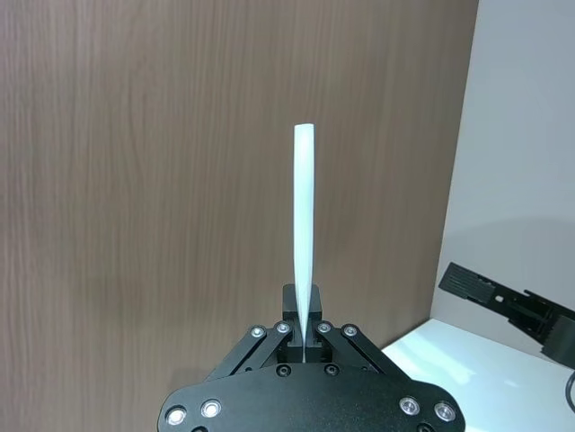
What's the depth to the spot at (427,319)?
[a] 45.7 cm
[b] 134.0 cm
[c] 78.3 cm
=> c
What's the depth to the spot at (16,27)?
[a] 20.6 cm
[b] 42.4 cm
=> a
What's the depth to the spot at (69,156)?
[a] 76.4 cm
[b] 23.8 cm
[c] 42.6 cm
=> b
